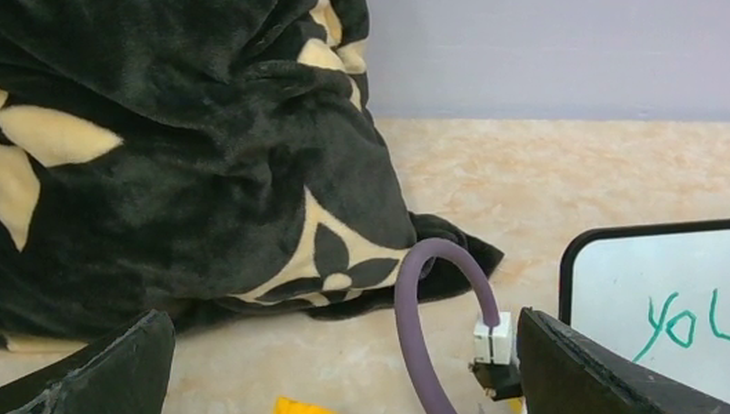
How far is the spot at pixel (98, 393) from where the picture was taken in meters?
about 0.100 m
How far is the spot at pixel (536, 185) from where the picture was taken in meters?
about 0.663 m
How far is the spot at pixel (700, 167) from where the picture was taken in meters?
about 0.715 m
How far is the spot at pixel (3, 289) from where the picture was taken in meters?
about 0.414 m
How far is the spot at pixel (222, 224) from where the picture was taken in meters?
about 0.399 m
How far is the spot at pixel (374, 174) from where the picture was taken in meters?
about 0.492 m
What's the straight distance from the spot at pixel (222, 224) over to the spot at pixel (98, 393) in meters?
about 0.303 m
